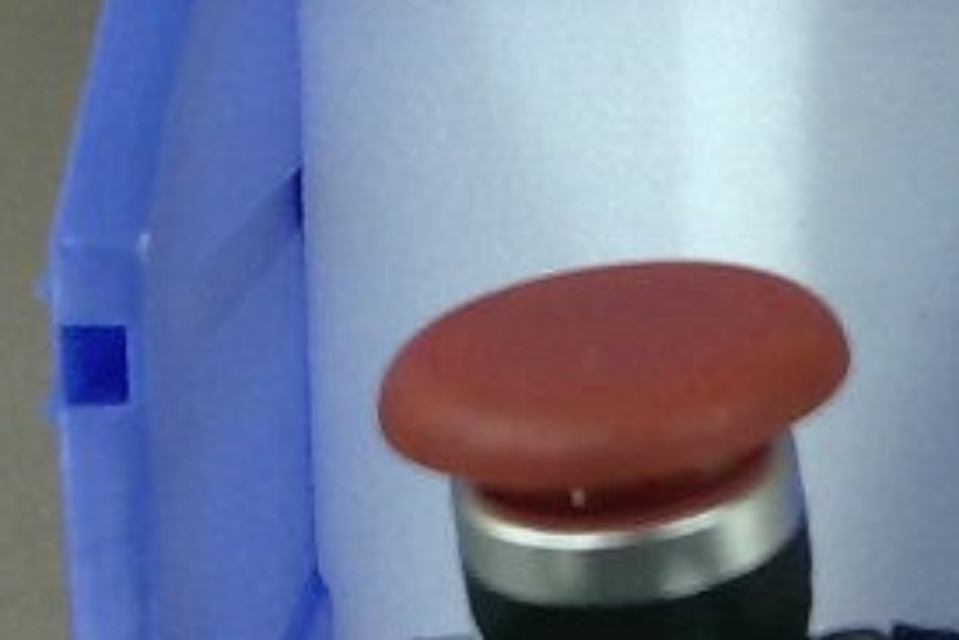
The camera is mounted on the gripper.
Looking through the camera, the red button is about six inches away.
